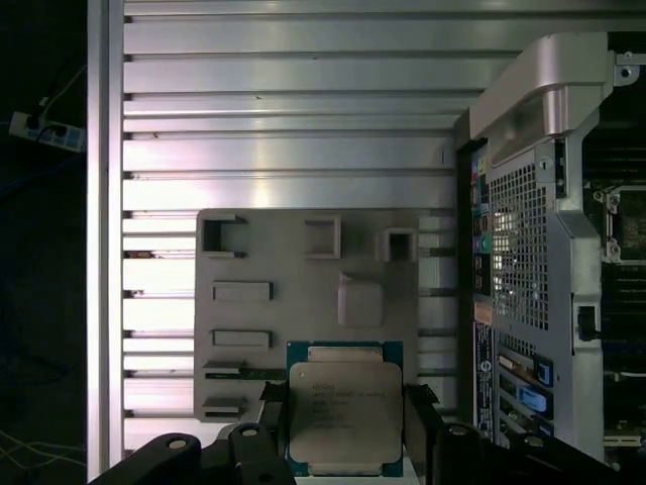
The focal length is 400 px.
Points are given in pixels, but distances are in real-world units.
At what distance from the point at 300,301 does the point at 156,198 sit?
176 millimetres

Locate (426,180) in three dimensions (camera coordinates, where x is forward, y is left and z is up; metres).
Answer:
(0.396, -0.103, 0.066)

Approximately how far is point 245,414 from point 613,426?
34.7cm

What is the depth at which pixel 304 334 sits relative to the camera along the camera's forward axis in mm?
388

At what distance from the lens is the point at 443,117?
1.300 feet

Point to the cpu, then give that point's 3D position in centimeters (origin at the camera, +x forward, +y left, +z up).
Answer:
[343,409], at (14.5, -0.8, -5.9)

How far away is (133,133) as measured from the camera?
40.4 centimetres

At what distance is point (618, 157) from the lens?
375 millimetres

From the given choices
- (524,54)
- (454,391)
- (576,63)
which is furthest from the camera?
(454,391)

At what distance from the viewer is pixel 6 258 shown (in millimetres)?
1197

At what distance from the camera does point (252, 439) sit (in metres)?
0.103

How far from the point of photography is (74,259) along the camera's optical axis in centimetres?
120.1

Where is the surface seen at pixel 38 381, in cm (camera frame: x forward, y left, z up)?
(120.6, 86.9, -40.9)

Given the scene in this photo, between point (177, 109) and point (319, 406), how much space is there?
0.352m

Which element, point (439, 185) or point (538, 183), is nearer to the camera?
point (538, 183)

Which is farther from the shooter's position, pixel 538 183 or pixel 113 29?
pixel 113 29

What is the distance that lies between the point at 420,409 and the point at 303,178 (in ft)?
0.979

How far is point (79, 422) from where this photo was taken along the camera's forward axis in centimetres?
121.0
